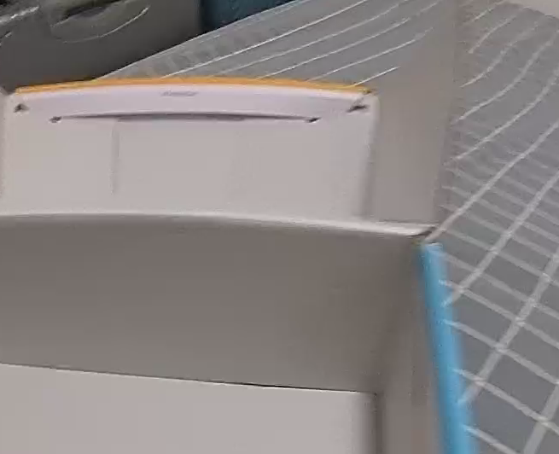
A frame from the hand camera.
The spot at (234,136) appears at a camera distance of forty-five centimetres.
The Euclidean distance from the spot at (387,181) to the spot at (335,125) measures ten centimetres.
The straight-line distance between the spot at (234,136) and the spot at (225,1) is sixty-one centimetres.
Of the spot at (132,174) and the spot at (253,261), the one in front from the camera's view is the spot at (253,261).
